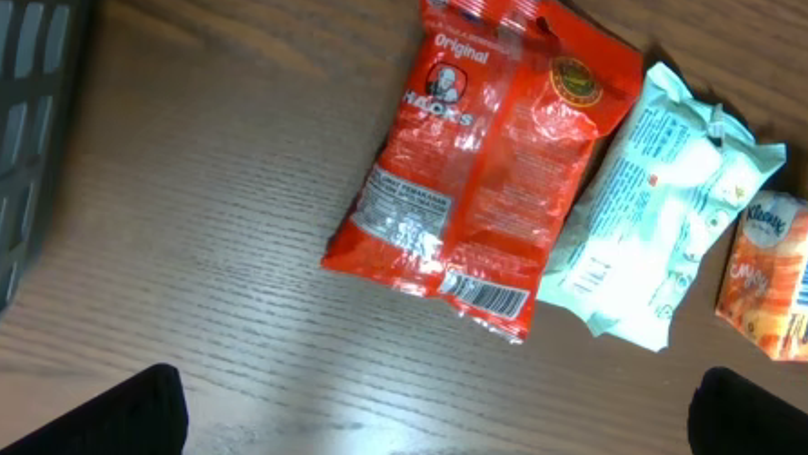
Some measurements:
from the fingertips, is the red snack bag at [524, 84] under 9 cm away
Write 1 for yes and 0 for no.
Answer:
0
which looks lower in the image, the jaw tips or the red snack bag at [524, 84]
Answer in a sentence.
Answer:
In the image, the jaw tips appear lower than the red snack bag at [524, 84].
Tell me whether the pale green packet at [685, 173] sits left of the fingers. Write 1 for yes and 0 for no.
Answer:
0
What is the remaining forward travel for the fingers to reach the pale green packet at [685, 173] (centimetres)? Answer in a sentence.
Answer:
For the fingertips to be even with the pale green packet at [685, 173], the arm must advance 18.8 cm.
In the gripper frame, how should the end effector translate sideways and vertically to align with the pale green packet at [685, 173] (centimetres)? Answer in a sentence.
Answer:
The sideways and vertical offset from the gripper's axis to the pale green packet at [685, 173] is 12.2 cm to the right and 4.5 cm down.
